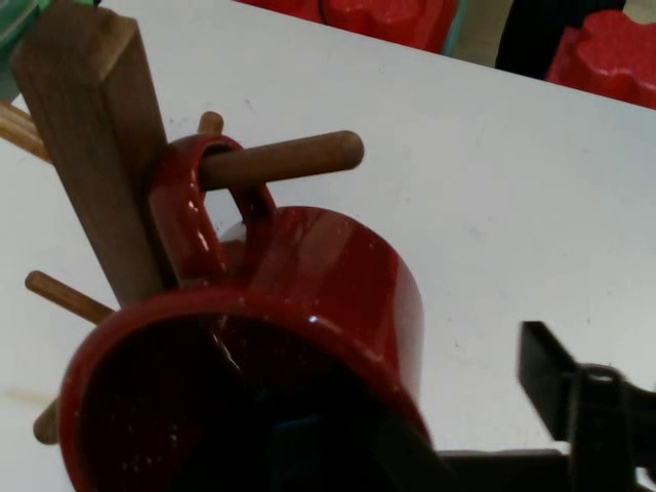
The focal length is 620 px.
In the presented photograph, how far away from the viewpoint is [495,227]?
1.688 ft

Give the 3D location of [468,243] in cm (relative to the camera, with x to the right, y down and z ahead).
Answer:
(11.4, -0.1, 50.5)

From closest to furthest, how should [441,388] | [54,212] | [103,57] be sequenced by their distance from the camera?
1. [103,57]
2. [441,388]
3. [54,212]

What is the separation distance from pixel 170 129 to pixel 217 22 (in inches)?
6.09

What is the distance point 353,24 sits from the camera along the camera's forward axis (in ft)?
2.469

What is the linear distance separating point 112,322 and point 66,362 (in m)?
0.323

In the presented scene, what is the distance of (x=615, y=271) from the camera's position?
49.5 cm

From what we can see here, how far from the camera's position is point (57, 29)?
0.469 feet

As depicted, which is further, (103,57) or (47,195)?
(47,195)

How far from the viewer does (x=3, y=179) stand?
519mm

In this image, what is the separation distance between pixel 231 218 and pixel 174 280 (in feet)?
0.998

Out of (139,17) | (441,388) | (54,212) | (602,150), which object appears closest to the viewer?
(441,388)

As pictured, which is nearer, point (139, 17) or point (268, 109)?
point (268, 109)

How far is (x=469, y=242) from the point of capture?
50.5cm

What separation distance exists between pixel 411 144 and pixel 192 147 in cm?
41.5

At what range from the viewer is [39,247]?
485mm

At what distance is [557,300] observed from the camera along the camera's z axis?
47.8cm

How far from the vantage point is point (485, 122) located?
581mm

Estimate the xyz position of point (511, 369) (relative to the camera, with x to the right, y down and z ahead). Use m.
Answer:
(0.131, 0.089, 0.445)

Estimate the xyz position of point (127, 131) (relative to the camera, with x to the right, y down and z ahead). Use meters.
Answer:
(-0.050, -0.028, 0.156)

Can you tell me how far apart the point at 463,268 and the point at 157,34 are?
1.273 feet

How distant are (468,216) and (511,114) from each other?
133mm

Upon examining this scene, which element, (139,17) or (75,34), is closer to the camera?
(75,34)
